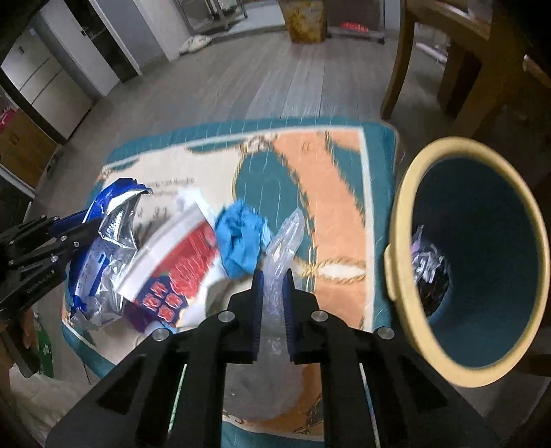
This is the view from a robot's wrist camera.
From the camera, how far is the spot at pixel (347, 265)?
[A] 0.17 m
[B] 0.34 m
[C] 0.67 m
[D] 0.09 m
[A]
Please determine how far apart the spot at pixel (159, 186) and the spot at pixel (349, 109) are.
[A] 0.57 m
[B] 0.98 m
[A]
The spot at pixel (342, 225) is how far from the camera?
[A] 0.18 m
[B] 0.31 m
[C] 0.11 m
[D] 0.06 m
[A]
